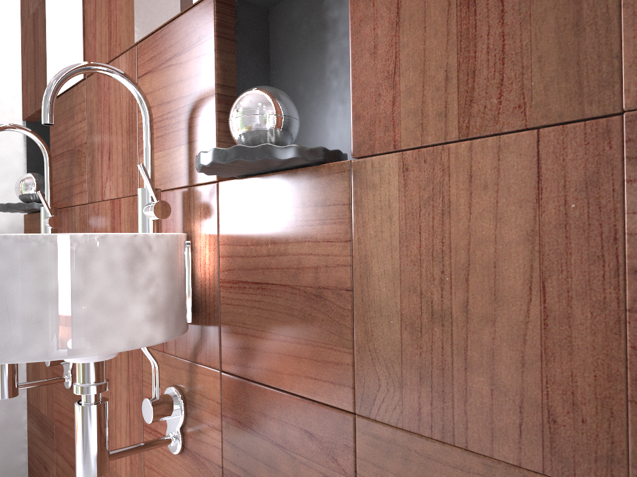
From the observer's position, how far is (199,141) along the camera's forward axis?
968 millimetres

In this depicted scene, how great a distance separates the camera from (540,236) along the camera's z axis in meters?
0.50

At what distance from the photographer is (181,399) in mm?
1015

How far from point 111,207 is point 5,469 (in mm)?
1147

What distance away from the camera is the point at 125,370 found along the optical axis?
123cm

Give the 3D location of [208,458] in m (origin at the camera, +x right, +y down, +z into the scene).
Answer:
(-0.19, 0.38, 0.96)

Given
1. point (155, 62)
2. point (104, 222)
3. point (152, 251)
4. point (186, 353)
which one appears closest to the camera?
point (152, 251)

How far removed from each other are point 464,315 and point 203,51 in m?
0.66

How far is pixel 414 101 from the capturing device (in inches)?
24.0

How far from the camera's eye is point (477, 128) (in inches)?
21.7

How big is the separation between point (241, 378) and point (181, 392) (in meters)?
0.21

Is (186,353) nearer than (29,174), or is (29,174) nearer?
(186,353)

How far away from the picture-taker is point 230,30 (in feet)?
3.10

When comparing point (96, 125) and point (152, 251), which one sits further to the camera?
point (96, 125)

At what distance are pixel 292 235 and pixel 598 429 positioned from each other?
17.4 inches

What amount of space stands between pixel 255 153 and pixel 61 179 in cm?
107

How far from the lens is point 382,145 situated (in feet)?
2.12

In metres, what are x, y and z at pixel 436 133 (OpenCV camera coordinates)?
(0.13, -0.11, 0.59)

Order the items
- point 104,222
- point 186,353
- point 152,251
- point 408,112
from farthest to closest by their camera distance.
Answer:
point 104,222 → point 186,353 → point 152,251 → point 408,112

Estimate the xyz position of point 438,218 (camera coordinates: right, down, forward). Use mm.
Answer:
(128, -21, 586)

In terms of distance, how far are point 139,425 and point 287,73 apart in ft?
2.59

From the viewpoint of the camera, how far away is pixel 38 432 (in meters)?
1.76

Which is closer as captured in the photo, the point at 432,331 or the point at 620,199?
the point at 620,199
